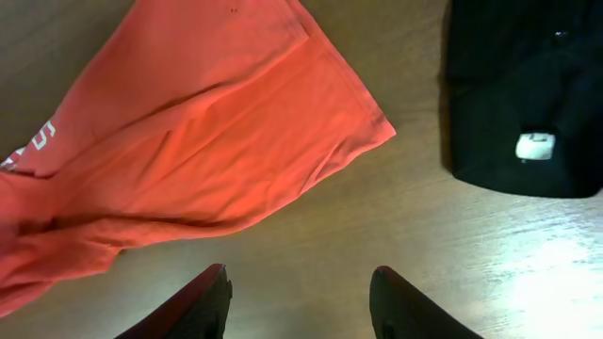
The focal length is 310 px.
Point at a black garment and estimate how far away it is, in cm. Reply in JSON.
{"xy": [518, 85], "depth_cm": 29.7}
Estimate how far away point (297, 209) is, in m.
0.384
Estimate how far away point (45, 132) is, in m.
0.461
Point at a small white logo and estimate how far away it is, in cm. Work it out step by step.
Position in the image: (535, 146)
Opposite edges: (534, 133), (537, 159)
Span in pixels = √((537 - 534)² + (159 - 133)²) = 26 px
Actual span ≈ 2.7 cm
Depth = focal length × actual span / span in pixels = 310 × 2.7 / 26 = 32.2 cm
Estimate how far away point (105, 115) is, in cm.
43.4
